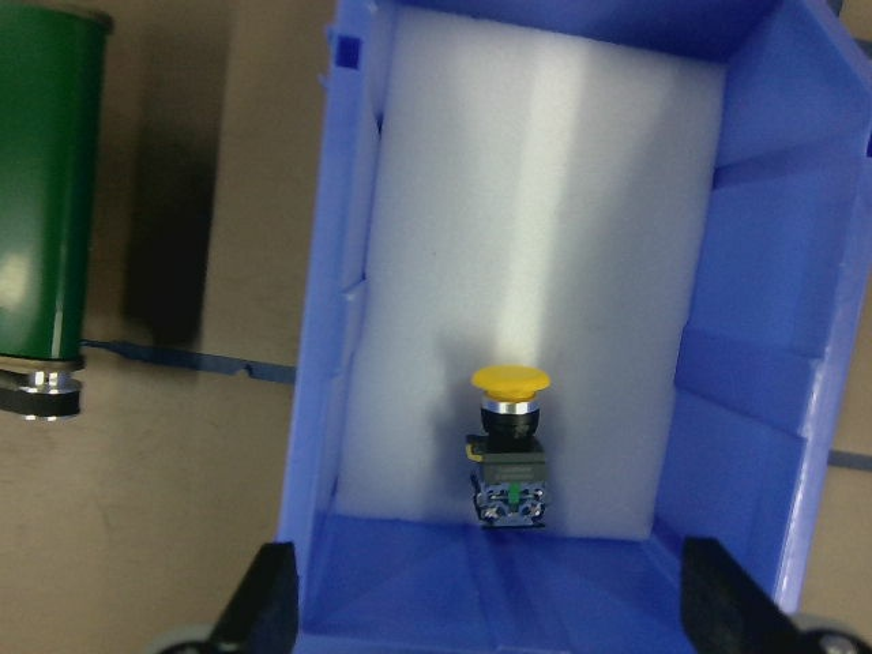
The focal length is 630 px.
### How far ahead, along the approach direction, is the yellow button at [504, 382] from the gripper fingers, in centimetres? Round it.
15 centimetres

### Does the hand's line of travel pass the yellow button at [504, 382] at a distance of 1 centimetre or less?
No

